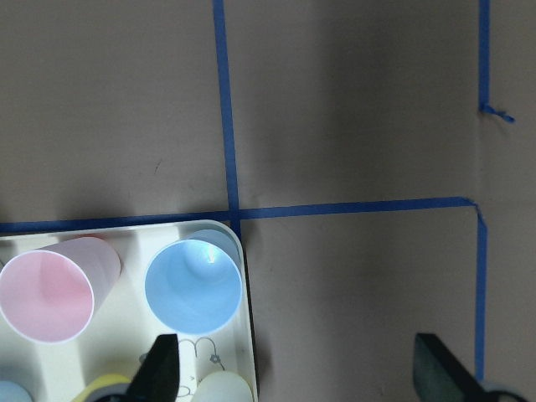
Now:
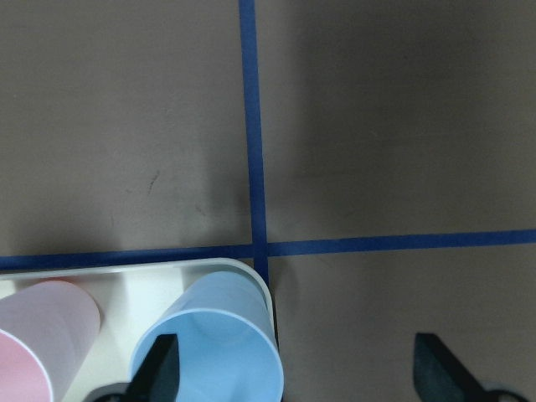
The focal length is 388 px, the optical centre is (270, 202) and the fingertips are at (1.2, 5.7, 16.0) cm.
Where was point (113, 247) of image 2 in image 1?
[129, 213]
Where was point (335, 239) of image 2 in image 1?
[288, 207]
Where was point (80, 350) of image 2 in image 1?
[109, 283]
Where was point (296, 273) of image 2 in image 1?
[261, 231]
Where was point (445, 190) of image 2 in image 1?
[367, 170]
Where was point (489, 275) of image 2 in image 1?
[402, 232]
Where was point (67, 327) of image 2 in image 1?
[101, 262]
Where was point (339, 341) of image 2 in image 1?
[294, 282]
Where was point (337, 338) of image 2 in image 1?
[293, 280]
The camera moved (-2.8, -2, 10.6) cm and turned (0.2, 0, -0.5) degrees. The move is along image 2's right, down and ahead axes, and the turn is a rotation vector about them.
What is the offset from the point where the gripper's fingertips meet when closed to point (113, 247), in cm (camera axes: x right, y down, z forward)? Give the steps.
Same point in image 1: (129, 213)
Lens distortion: small
Without the rotation = (129, 213) rotated by (-0.2, 0, 0.5) degrees = (129, 213)
Disparity in y = 213 − 247 = -34 px
Pixels from centre = 213 − 202 = 11 px
Depth = (focal length × move down − pixels from centre × move ahead) / disparity = (388 × (-2) − 11 × 10.6) / (-34) = (-776 − 116.6) / (-34) = -892.6 / (-34) = 26.3 cm
Right of the camera = (x − centre x) × depth / focal length = (113 − 270) × 26.3 / 388 = -10.6 cm
Down from the camera = (y − centre y) × depth / focal length = (247 − 202) × 26.3 / 388 = 3.1 cm
Offset = (right, down, depth) − fingertips = (-10.6, 3.1, 26.3) − (1.2, 5.7, 16.0) = (-11.8, -2.6, 10.3) cm
Between the fingers? no
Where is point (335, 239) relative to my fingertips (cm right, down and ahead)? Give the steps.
Same point in image 1: (288, 207)
Lens distortion: small
Without the rotation = (288, 207) rotated by (-0.2, 0, 0.5) degrees = (288, 209)
Disparity in x = 288 − 335 = -47 px
Pixels from centre = 288 − 270 = 18 px
Depth = (focal length × move right − pixels from centre × move ahead) / disparity = (388 × (-2.8) − 18 × 10.6) / (-47) = (-1086.4 − 190.8) / (-47) = -1277.2 / (-47) = 27.2 cm
Right of the camera = (x − centre x) × depth / focal length = (335 − 270) × 27.2 / 388 = 4.6 cm
Down from the camera = (y − centre y) × depth / focal length = (239 − 202) × 27.2 / 388 = 2.6 cm
Offset = (right, down, depth) − fingertips = (4.6, 2.6, 27.2) − (1.2, 5.7, 16.0) = (3.4, -3.1, 11.2) cm
Between the fingers? no
